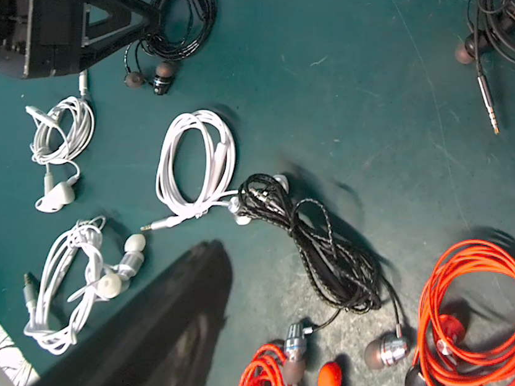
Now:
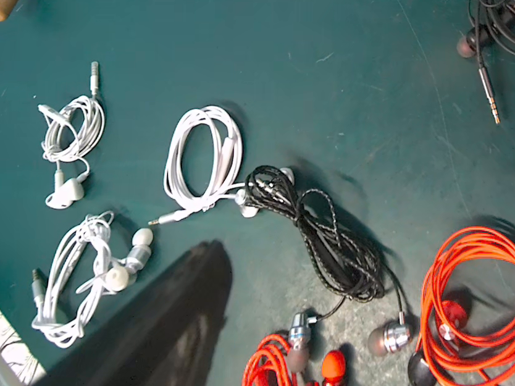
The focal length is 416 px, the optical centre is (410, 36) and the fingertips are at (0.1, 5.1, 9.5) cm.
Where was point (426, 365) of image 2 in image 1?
[423, 380]
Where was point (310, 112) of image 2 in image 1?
[304, 117]
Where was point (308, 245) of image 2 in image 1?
[303, 256]
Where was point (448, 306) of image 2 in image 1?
[445, 320]
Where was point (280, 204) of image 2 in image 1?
[273, 213]
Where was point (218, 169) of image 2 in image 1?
[211, 175]
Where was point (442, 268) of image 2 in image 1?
[440, 281]
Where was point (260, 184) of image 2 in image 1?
[254, 193]
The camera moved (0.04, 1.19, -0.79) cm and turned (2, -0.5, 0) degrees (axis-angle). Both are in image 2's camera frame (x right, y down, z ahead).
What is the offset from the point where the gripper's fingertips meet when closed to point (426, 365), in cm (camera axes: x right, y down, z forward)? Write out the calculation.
In image 1: (423, 380)
Lens distortion: small
With the camera's turn undone = (423, 380) rotated by (-2, 0.5, 0) degrees = (427, 405)
Shift in y = 405 - 365 = 40 px
Pixels from centre = 405 - 36 = 369 px
Depth = (focal length * move down - pixels from centre * move ahead) / shift = (416 * 1.19 - 369 * (-0.79)) / 40 = (495.04 - (-291.51)) / 40 = 786.55 / 40 = 19.7 cm
Right of the camera ~ 0.7 cm
Down from the camera ~ 14.6 cm
From the fingertips = (right, down, depth) - fingertips = (0.7, 14.6, 19.7) - (0.1, 5.1, 9.5) = (0.6, 9.5, 10.2) cm
Between the fingers? no
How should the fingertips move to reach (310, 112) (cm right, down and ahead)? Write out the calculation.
In image 1: (304, 117)
Lens distortion: small
With the camera's turn undone = (304, 117) rotated by (-2, 0.5, 0) degrees = (307, 132)
Shift in y = 132 - 112 = 20 px
Pixels from centre = 132 - 36 = 96 px
Depth = (focal length * move down - pixels from centre * move ahead) / shift = (416 * 1.19 - 96 * (-0.79)) / 20 = (495.04 - (-75.84)) / 20 = 570.88 / 20 = 28.5 cm
Right of the camera ~ -6.9 cm
Down from the camera ~ 4.8 cm
From the fingertips = (right, down, depth) - fingertips = (-6.9, 4.8, 28.5) - (0.1, 5.1, 9.5) = (-7.0, -0.3, 19.0) cm
Between the fingers? no
